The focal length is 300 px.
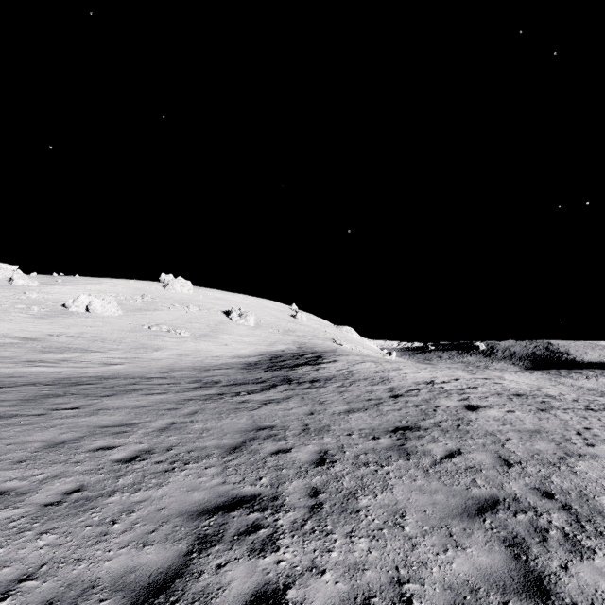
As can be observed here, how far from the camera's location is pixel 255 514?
460 cm

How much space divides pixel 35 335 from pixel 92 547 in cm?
3638

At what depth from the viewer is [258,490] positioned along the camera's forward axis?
5.33 metres

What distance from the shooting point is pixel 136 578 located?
3.35 m

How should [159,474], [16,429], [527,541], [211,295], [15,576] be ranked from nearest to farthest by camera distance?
[15,576]
[527,541]
[159,474]
[16,429]
[211,295]

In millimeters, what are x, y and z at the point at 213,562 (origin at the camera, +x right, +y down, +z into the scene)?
(-1065, 3104, 3605)

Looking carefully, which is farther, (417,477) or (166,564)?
(417,477)

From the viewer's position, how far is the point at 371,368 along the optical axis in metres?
23.9

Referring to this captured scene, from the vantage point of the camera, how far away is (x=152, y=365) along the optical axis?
84.6 ft

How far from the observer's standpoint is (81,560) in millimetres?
3598

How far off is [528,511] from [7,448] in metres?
10.4

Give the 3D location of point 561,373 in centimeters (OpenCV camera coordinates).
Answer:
(5471, 1505, 6378)

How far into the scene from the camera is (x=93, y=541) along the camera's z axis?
3928mm

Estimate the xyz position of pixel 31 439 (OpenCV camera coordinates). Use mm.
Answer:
(-6624, 3341, 7398)

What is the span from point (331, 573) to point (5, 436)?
8.67 meters

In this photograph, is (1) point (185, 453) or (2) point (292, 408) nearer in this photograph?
(1) point (185, 453)

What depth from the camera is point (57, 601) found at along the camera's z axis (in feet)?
9.95

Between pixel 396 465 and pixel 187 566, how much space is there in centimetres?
451

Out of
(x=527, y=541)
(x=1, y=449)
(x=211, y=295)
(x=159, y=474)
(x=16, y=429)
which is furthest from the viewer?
(x=211, y=295)

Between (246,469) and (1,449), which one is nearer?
(246,469)

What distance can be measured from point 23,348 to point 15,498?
28.9 meters

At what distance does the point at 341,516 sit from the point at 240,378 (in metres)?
16.0

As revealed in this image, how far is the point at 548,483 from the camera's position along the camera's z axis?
19.0 ft
